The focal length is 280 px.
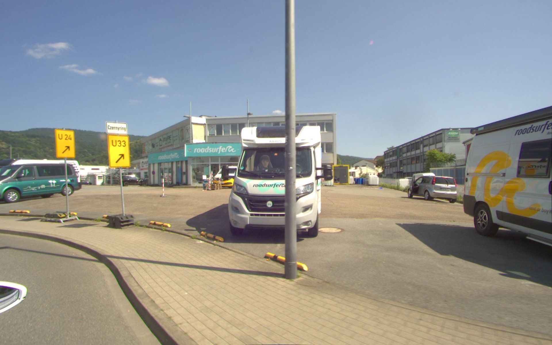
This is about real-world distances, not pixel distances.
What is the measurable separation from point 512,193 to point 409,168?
76.1 m

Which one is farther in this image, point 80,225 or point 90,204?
point 90,204

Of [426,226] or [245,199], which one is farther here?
[426,226]

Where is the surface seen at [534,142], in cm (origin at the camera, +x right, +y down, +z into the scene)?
(480, -63, 526)

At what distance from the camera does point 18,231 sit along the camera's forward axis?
810 centimetres

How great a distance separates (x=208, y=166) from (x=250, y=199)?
1006 inches

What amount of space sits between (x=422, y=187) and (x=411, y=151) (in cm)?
6178

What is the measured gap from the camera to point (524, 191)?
17.6 feet

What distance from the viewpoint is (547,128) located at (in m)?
5.02

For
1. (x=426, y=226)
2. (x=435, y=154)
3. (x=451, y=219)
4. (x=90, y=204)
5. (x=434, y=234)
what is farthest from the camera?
(x=435, y=154)

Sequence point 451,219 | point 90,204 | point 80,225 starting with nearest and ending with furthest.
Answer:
point 80,225, point 451,219, point 90,204

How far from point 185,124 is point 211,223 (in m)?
44.4

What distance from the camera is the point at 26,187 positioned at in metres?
15.0

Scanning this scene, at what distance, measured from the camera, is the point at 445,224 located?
825 centimetres

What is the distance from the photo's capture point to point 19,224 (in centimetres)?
905

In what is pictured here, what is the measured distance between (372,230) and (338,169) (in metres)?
39.0

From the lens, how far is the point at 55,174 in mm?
16645

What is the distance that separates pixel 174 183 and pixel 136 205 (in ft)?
75.7

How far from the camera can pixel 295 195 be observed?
386 centimetres

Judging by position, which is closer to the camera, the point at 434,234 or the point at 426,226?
the point at 434,234

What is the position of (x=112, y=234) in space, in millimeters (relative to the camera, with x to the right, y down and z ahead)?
(-4287, 1417, 7392)

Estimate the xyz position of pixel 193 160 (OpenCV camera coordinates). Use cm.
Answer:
(-939, -186, 3211)

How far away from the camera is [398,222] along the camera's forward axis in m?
8.51
